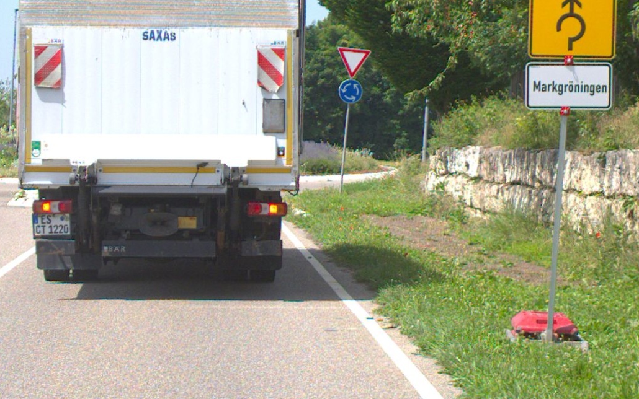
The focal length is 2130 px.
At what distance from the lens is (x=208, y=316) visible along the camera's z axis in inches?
708

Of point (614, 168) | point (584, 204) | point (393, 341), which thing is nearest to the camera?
point (393, 341)

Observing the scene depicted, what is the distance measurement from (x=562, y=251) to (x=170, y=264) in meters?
6.82

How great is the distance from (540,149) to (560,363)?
1800 centimetres

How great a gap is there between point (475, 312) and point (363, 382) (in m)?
4.06

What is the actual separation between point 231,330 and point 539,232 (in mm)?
13287

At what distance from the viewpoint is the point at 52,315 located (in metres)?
18.0

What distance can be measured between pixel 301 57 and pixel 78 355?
191 inches

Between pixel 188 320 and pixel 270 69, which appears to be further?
pixel 270 69

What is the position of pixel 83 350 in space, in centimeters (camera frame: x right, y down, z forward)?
(-169, 107, 1515)

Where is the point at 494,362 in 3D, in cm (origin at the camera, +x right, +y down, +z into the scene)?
(113, 105, 1376)

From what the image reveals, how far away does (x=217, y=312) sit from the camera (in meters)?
18.3

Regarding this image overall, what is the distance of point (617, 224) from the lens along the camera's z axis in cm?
2410

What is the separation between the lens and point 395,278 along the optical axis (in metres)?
22.0

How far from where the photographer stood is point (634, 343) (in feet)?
50.0

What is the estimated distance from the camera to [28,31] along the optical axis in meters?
18.5

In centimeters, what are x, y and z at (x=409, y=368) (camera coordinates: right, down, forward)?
(59, 112, 1418)

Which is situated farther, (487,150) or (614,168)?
(487,150)

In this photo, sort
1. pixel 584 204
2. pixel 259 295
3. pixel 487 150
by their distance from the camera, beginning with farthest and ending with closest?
pixel 487 150
pixel 584 204
pixel 259 295

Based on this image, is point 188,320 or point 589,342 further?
point 188,320

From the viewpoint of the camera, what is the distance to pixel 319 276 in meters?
23.2

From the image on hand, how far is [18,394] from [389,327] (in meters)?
5.17

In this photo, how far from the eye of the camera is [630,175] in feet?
81.3
